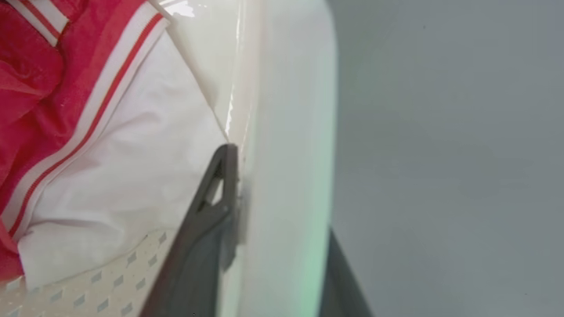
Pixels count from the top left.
What depth does the camera see point (544, 17) at?
7.2in
What depth does the camera see point (167, 207) at?
8.5in
What depth does the camera see point (29, 228) at?
7.8in
